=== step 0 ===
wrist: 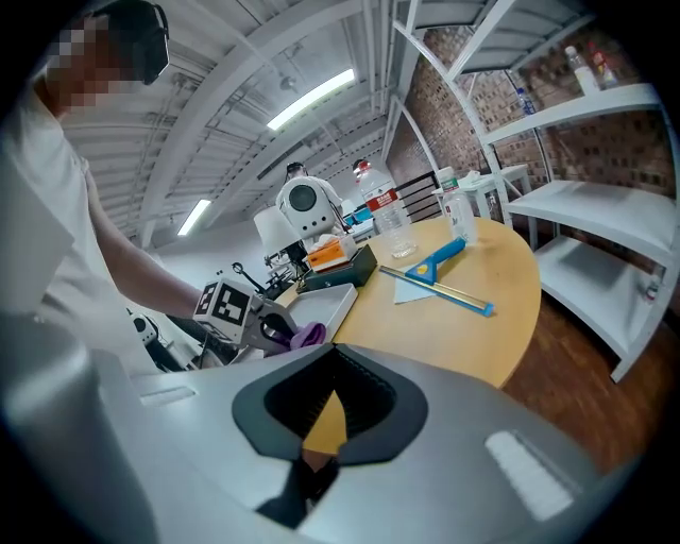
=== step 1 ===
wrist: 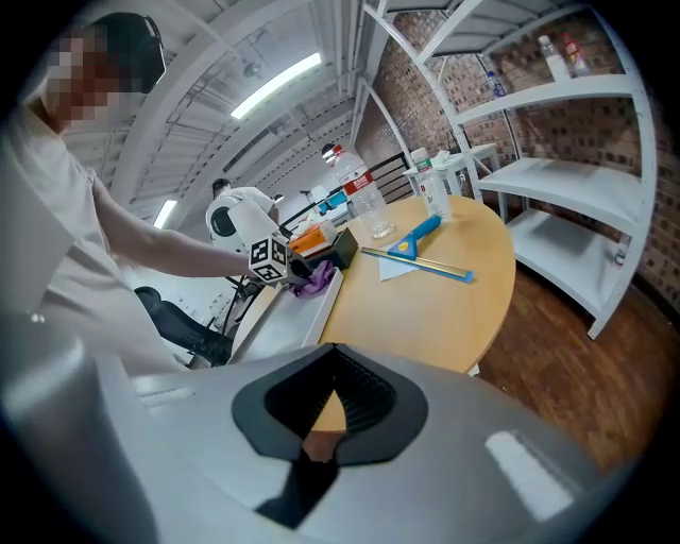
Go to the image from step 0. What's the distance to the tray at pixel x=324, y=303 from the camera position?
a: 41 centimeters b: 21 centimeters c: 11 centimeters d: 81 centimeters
a
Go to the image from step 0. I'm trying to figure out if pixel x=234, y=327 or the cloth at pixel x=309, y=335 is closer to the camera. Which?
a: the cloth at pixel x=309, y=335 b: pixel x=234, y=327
b
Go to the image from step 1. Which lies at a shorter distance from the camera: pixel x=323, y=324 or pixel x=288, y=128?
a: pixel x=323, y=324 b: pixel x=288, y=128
a
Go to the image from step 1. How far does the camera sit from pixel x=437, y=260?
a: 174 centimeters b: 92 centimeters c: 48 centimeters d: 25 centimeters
d
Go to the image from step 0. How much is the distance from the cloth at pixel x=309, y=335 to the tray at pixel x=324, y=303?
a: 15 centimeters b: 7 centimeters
a
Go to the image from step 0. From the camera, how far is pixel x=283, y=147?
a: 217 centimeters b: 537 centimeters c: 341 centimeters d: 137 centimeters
a
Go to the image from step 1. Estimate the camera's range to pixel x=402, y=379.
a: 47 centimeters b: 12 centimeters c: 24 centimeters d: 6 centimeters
d
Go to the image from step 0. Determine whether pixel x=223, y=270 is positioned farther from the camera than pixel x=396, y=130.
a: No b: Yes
b
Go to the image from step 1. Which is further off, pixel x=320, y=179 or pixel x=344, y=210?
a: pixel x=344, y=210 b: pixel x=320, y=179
b
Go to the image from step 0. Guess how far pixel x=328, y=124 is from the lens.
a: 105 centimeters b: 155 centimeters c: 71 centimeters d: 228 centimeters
d
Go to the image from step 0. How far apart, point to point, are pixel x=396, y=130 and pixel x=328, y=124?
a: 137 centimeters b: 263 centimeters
a
